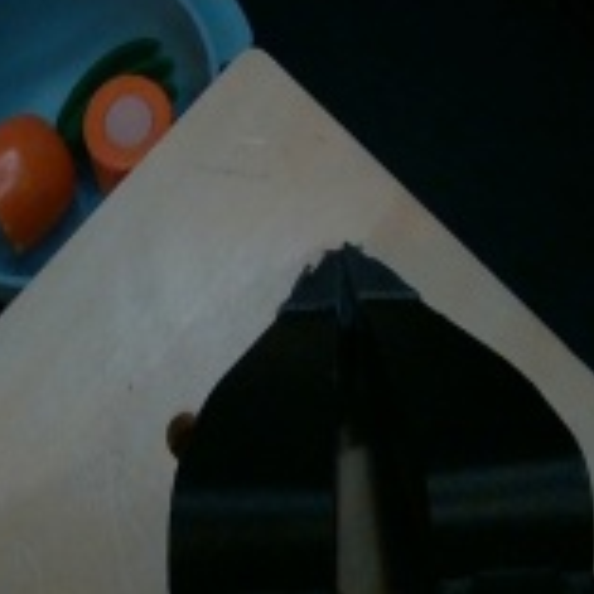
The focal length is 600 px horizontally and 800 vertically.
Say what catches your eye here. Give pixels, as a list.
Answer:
- thin pale strip (349, 531)
- flat tan wooden panel (247, 323)

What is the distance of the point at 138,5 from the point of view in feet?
0.925

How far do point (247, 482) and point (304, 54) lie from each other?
301mm

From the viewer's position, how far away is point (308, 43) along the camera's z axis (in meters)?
0.352

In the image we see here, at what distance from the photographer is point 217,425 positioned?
0.085 m

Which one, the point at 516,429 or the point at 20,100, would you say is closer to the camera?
the point at 516,429

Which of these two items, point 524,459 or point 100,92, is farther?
point 100,92

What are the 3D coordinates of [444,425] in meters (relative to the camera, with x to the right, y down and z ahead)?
(0.020, 0.013, 0.082)

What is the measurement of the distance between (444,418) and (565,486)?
17 mm

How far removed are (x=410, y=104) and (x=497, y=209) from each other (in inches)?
2.71

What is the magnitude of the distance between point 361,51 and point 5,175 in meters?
0.207

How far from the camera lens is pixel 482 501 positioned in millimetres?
72

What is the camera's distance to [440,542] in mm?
72

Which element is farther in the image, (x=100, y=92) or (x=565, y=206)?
(x=565, y=206)

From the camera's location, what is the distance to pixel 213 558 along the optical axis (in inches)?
2.85

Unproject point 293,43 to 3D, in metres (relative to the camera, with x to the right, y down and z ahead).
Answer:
(-0.002, -0.114, 0.350)

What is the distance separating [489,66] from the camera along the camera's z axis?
35.9 cm

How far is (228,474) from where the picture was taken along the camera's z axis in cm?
7.6
